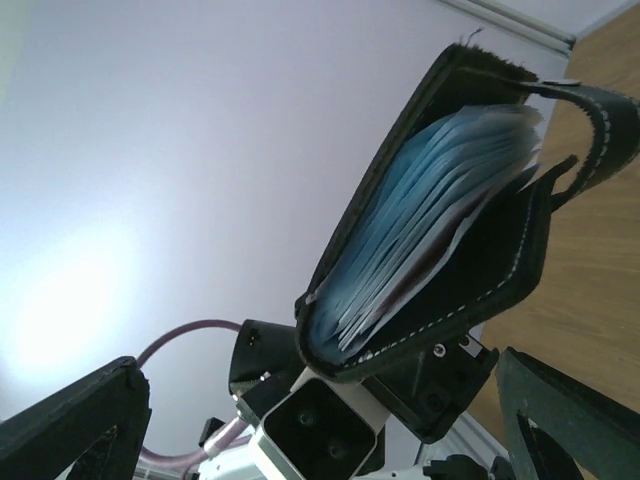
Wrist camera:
Not the pixel distance, the real one: how far is the point at (407, 407) from the point at (105, 306)? [cm] Round it. Digits only.
67
Not the pixel distance, the real one: how far is the point at (370, 379) from the point at (107, 148)? [cm] Round it. Digits only.
68
Not the pixel distance, the real one: how far is the point at (159, 306) from the point at (446, 286)? [cm] Round it. Digits only.
70
The point at (105, 306) nearer to the lens than the point at (407, 407)? Answer yes or no.
No.
How much extra distance from the camera does the point at (68, 113) have compared with the point at (370, 379)? [cm] Round it. Digits only.
48
the point at (159, 306) further than 200 centimetres from cam
Answer yes or no.
No.
